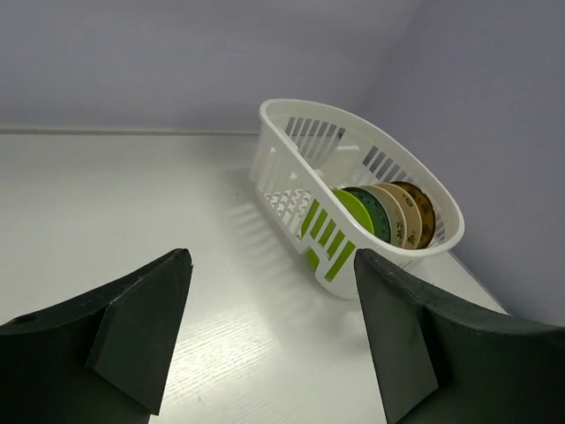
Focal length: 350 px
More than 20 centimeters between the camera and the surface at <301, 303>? yes
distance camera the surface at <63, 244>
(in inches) 17.7 inches
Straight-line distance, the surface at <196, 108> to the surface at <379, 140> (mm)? 405 millimeters
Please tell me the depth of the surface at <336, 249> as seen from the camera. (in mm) 521 millimeters
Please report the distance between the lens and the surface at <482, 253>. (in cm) 81.2 centimeters
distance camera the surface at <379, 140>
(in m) 0.756 meters
